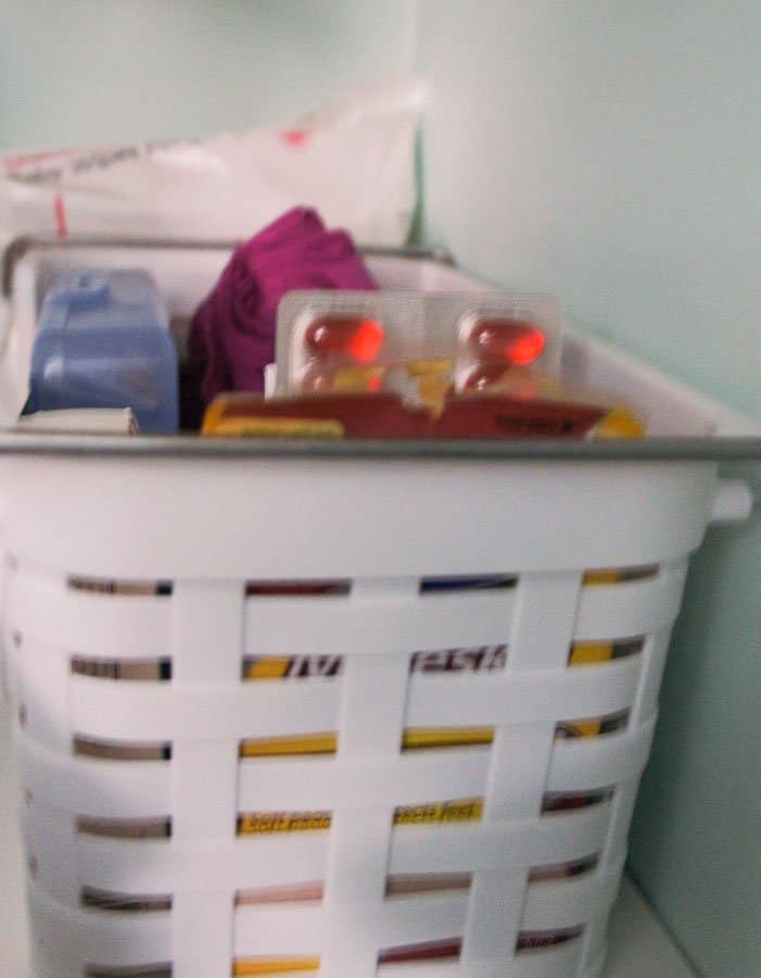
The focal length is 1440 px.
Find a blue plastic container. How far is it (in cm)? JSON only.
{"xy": [106, 348], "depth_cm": 44.1}
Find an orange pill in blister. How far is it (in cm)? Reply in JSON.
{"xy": [345, 338], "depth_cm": 38.7}
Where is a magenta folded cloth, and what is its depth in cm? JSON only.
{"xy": [261, 292], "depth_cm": 52.3}
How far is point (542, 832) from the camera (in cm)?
38.1
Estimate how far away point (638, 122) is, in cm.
44.9
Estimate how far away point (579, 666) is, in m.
0.371
